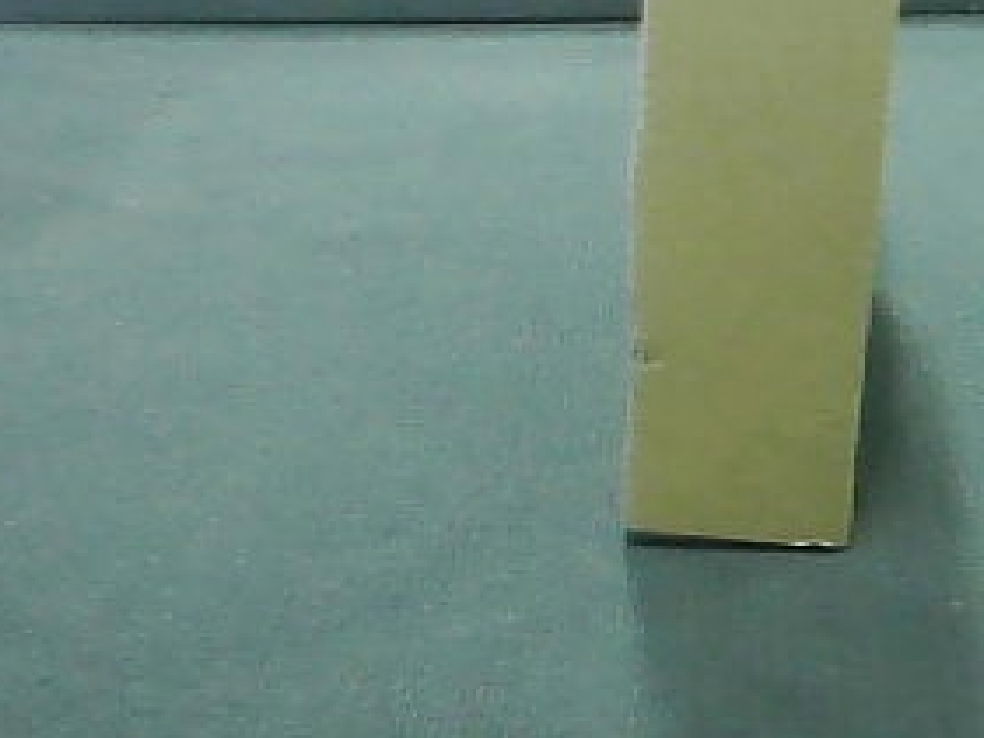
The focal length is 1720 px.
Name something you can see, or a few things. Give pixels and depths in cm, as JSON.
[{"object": "dark grey conveyor belt", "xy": [106, 410], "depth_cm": 52.5}]
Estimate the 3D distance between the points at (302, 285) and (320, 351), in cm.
7.6
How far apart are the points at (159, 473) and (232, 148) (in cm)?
38.9
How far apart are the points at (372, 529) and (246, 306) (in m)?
0.21
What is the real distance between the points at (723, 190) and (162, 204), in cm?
44.4
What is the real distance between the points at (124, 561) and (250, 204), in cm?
35.0
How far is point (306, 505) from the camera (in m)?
0.46
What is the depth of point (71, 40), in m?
1.09
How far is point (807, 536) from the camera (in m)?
0.41
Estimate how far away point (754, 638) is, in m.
0.38
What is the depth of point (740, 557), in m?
0.41
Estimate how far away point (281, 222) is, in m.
0.72
